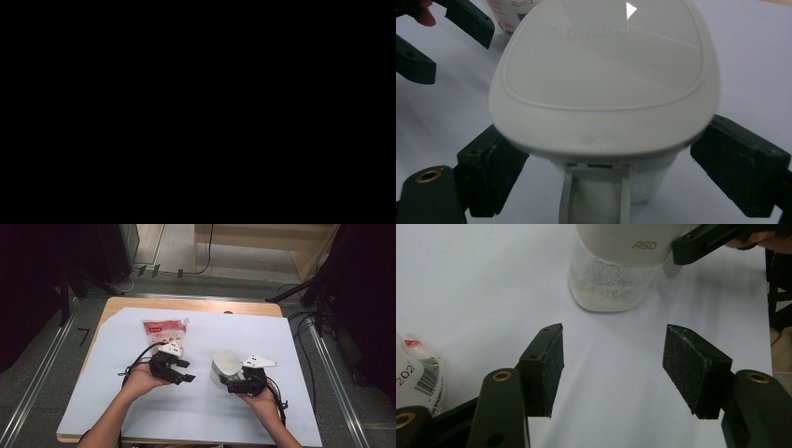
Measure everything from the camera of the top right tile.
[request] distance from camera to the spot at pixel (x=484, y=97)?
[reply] 22.9 cm.
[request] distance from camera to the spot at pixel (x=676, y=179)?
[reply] 14.9 cm.
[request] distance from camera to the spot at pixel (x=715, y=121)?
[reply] 8.1 cm.
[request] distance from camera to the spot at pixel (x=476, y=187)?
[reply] 6.6 cm.
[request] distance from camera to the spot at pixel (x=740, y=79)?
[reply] 19.7 cm.
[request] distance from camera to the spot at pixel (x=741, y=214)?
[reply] 13.2 cm.
